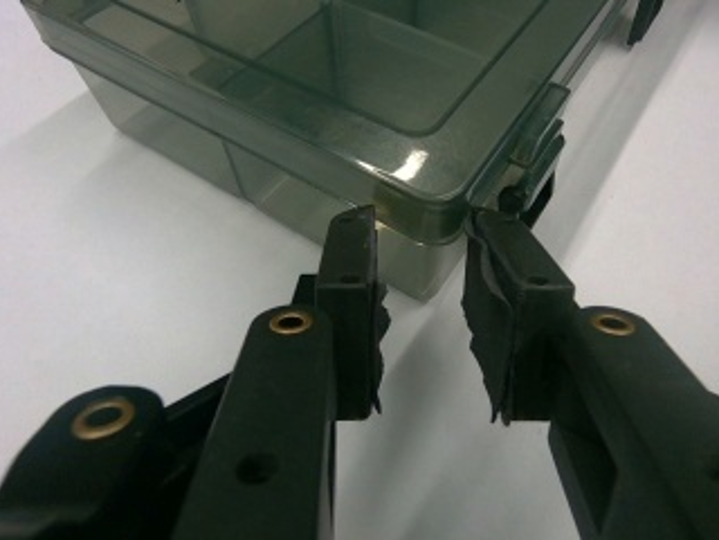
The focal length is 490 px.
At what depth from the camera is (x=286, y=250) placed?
14.5 centimetres

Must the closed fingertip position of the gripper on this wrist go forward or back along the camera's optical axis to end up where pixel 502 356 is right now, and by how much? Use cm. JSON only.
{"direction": "back", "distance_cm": 3.2}

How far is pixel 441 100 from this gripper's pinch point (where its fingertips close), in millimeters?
35

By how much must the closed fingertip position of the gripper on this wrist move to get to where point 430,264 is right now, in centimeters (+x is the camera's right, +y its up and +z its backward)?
(0.5, -0.3, -0.2)

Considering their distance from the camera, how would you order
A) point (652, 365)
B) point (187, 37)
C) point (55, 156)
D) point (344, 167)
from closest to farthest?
point (652, 365) → point (344, 167) → point (187, 37) → point (55, 156)

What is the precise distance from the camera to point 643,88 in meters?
0.176

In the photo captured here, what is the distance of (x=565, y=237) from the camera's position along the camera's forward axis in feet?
0.466

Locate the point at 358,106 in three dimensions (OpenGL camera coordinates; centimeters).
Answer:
(0.0, 3.7, -11.1)

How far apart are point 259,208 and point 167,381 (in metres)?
0.056

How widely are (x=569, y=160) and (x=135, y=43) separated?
0.133 meters

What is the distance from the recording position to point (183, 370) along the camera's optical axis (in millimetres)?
127

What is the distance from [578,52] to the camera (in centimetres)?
12.6

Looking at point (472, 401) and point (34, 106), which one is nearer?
point (472, 401)

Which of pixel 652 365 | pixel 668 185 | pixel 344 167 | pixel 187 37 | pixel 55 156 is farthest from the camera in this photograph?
pixel 55 156

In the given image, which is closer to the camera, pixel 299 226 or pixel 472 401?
pixel 472 401

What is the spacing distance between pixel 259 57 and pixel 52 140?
0.319 ft

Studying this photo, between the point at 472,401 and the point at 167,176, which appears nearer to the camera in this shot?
the point at 472,401

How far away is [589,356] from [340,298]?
0.035m

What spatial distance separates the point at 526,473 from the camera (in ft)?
0.354

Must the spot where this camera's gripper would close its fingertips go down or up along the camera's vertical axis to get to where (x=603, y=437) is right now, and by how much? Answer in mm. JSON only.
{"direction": "down", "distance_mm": 24}

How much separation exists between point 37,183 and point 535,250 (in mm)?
161

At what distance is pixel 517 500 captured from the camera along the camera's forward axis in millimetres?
105

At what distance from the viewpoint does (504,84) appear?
0.366 feet

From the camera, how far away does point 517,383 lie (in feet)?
0.241

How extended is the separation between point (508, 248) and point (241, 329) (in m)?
0.079

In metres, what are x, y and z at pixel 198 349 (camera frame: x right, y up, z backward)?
(-0.042, -0.021, -0.130)

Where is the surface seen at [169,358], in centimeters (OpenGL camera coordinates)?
(-4.9, -2.3, -12.9)
